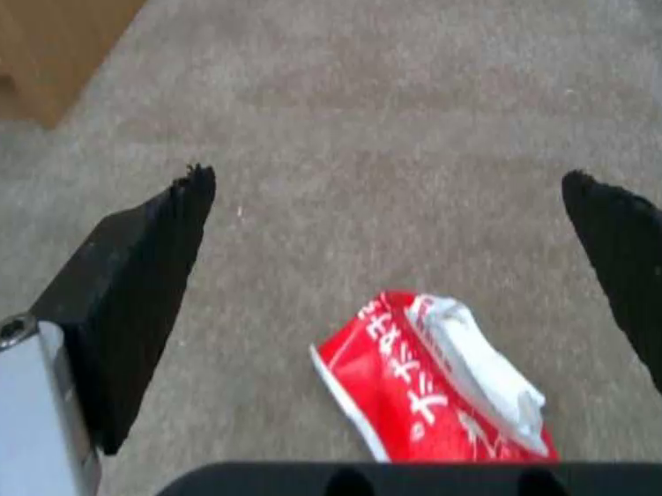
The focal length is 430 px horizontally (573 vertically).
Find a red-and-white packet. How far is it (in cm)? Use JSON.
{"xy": [412, 371], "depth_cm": 28.8}
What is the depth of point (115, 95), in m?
0.53
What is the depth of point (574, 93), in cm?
43.9
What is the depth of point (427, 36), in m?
0.52
